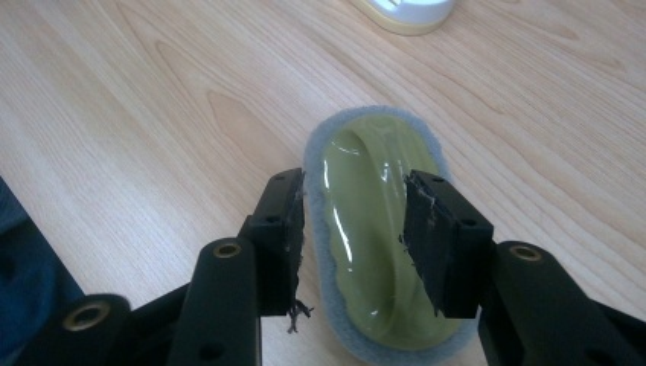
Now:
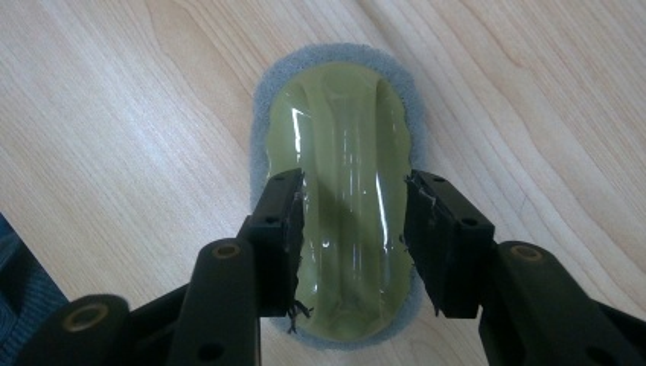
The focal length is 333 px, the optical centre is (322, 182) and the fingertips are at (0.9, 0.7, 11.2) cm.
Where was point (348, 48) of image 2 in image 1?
[373, 108]
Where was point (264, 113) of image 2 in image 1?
[316, 161]
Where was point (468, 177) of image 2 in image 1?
[487, 200]
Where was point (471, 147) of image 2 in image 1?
[483, 175]
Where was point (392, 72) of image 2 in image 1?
[410, 121]
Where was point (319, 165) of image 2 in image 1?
[364, 195]
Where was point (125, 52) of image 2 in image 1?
[192, 135]
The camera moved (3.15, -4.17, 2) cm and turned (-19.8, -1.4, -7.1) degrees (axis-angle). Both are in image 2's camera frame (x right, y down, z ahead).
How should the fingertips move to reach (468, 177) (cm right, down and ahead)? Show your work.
Same point in image 1: (487, 200)
Lens distortion: small
With the camera's turn undone = (487, 200) rotated by (19.8, 1.4, 7.1) degrees = (506, 104)
Shift in y = 104 − 177 = -73 px
Pixels from centre = 104 − 182 = -78 px
Depth = (focal length × move down − pixels from centre × move ahead) / shift = (333 × (-4.17) − (-78) × 2) / (-73) = (-1388.61 − (-156)) / (-73) = -1232.61 / (-73) = 16.9 cm
Right of the camera = (x − centre x) × depth / focal length = (468 − 322) × 16.9 / 333 = 7.4 cm
Down from the camera = (y − centre y) × depth / focal length = (177 − 182) × 16.9 / 333 = -0.3 cm
Offset = (right, down, depth) − fingertips = (7.4, -0.3, 16.9) − (0.9, 0.7, 11.2) = (6.5, -1.0, 5.7) cm
Would the fingertips close on that exact spot? no
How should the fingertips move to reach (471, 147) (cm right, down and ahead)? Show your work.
Same point in image 1: (483, 175)
Lens distortion: small
With the camera's turn undone = (483, 175) rotated by (19.8, 1.4, 7.1) degrees = (510, 76)
Shift in y = 76 − 147 = -71 px
Pixels from centre = 76 − 182 = -106 px
Depth = (focal length × move down − pixels from centre × move ahead) / shift = (333 × (-4.17) − (-106) × 2) / (-71) = (-1388.61 − (-212)) / (-71) = -1176.61 / (-71) = 16.6 cm
Right of the camera = (x − centre x) × depth / focal length = (471 − 322) × 16.6 / 333 = 7.4 cm
Down from the camera = (y − centre y) × depth / focal length = (147 − 182) × 16.6 / 333 = -1.7 cm
Offset = (right, down, depth) − fingertips = (7.4, -1.7, 16.6) − (0.9, 0.7, 11.2) = (6.5, -2.4, 5.4) cm
Would the fingertips close on that exact spot? no
